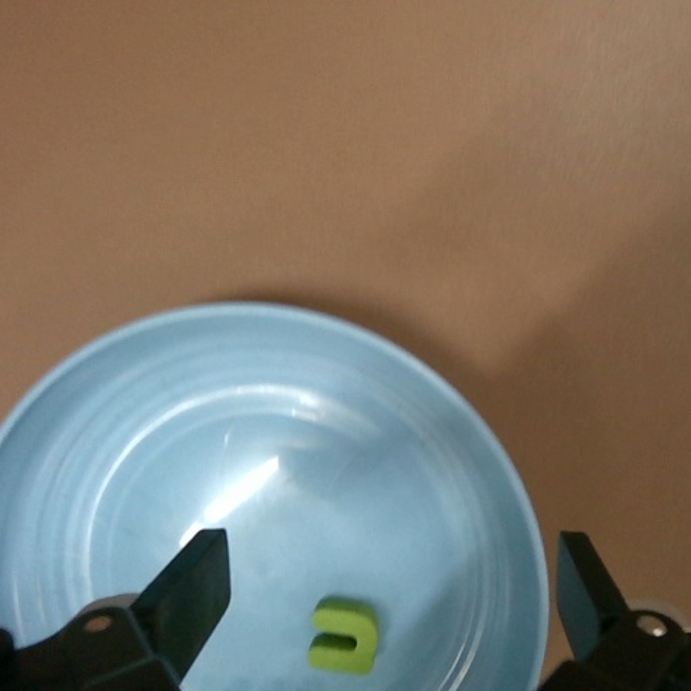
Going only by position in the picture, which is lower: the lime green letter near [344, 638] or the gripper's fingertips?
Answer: the lime green letter near [344, 638]
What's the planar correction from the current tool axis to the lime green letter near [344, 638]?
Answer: left: 2.0 centimeters / down: 4.6 centimeters
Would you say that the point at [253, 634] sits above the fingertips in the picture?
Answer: no
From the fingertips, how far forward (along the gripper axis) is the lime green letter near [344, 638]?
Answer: 3.6 centimeters
